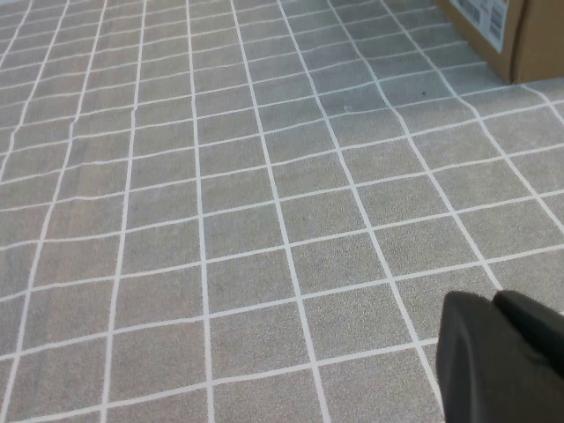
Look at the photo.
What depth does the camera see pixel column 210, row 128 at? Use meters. roughly 0.403 meters
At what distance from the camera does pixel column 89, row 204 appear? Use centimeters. roughly 35.4 centimeters
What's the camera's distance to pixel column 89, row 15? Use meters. roughly 0.602 meters
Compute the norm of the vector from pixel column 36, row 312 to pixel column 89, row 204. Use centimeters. roughly 8.8 centimeters
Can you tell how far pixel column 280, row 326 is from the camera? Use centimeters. roughly 26.3 centimeters
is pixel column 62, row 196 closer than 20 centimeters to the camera no
